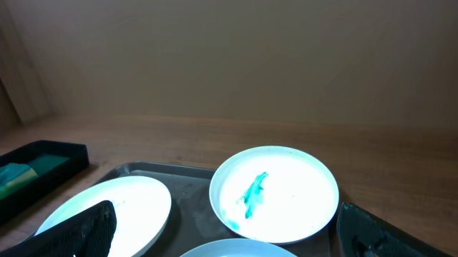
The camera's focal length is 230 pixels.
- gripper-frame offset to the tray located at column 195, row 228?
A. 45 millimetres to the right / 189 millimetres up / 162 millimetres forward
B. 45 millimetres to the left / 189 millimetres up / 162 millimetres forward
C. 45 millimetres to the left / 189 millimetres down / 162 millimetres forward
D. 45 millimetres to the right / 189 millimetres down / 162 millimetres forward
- C
